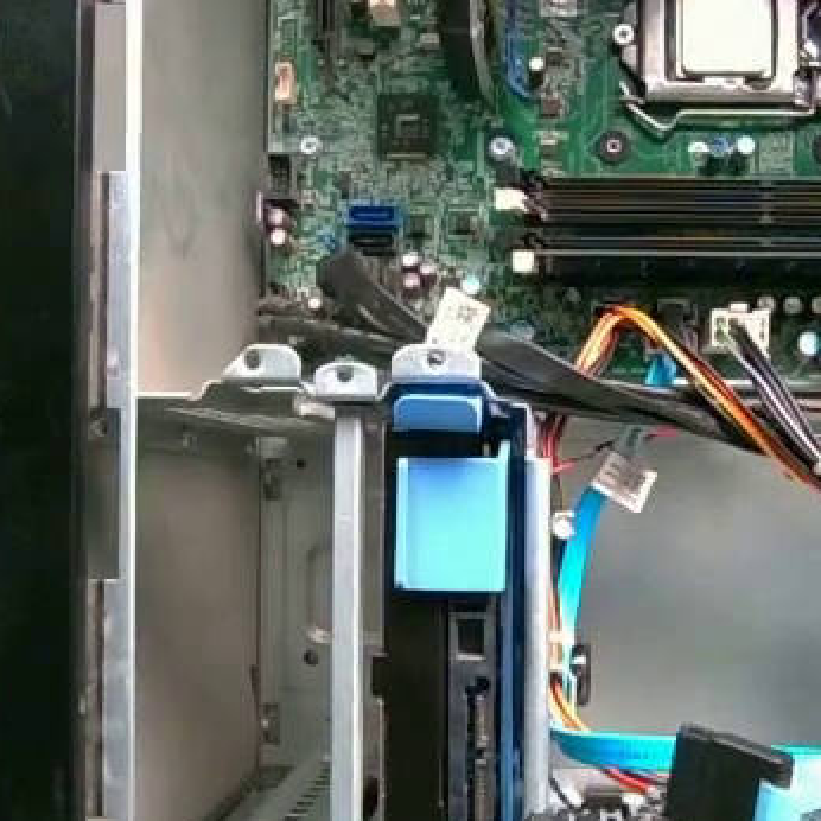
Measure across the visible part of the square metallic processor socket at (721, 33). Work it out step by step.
Actual size ≈ 3.2 cm
Endpoints: (677, 33), (772, 33)
Size in pixels = 772 - 677 = 95 px
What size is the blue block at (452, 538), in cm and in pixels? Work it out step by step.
Actual size ≈ 2.6 cm
Endpoints: (452, 459), (452, 592)
Size in pixels = 592 - 459 = 133 px
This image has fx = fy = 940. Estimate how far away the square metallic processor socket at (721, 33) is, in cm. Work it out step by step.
Distance from the camera = focal length · actual size / size in pixels = 940 · 3.2 / 95 = 31.7 cm
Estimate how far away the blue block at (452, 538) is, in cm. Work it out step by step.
Distance from the camera = focal length · actual size / size in pixels = 940 · 2.6 / 133 = 18.4 cm
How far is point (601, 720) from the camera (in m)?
0.343
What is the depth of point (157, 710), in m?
0.238
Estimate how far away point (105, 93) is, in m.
0.172
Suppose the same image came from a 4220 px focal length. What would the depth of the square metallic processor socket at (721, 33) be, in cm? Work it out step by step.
Distance from the camera = focal length · actual size / size in pixels = 4220 · 3.2 / 95 = 142.1 cm
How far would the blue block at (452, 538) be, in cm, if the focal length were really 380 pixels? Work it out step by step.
Distance from the camera = focal length · actual size / size in pixels = 380 · 2.6 / 133 = 7.4 cm
